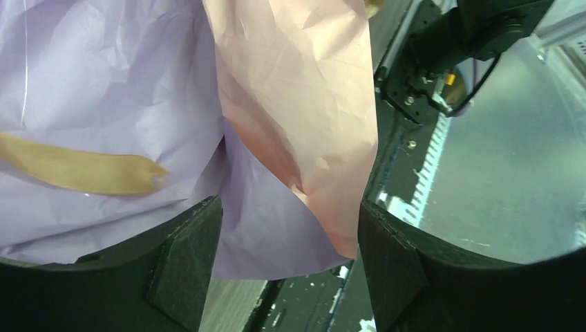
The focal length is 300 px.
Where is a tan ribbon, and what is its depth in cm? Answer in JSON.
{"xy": [96, 173], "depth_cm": 18.6}
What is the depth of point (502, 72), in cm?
50.8
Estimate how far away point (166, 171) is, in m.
0.204
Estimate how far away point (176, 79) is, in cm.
22.2
